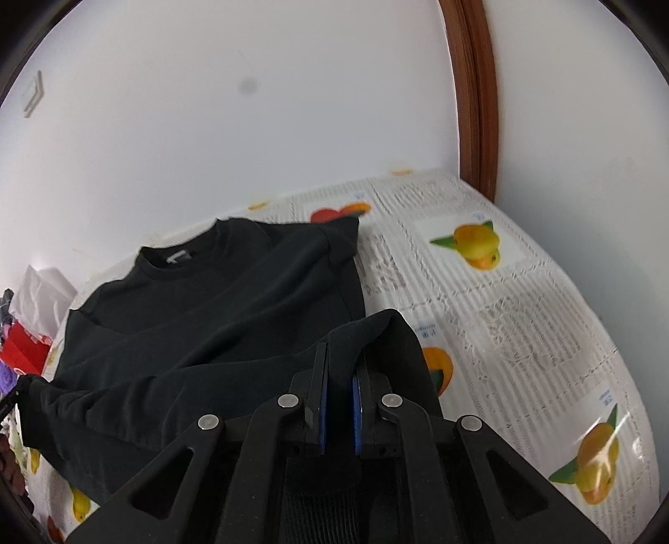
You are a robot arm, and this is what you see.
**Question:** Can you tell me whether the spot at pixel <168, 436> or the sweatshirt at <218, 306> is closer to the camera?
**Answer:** the spot at pixel <168, 436>

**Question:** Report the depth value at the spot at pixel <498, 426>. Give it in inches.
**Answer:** 5.0 inches

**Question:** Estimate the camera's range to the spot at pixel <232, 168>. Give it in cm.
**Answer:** 36.2 centimeters

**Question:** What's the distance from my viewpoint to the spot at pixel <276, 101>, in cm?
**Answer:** 30.2 centimeters

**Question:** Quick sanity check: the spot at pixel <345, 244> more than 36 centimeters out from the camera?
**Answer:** no

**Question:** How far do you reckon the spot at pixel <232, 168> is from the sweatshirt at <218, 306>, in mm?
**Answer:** 261 millimeters

